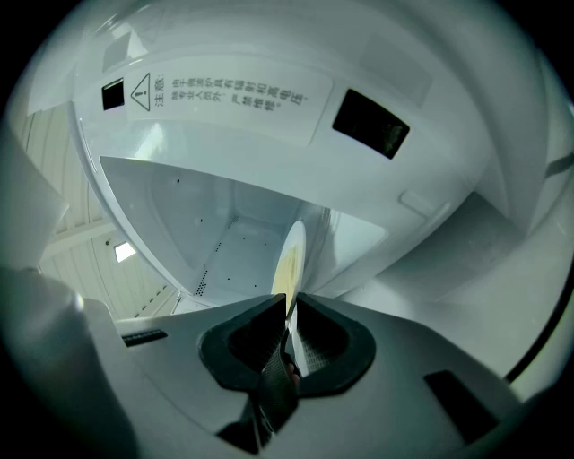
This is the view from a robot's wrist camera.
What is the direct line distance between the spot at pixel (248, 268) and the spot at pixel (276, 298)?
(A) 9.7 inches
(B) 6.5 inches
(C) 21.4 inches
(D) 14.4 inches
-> A
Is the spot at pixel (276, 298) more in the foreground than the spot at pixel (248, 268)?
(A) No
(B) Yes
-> B
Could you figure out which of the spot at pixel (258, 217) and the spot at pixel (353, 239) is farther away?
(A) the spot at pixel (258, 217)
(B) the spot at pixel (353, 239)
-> A
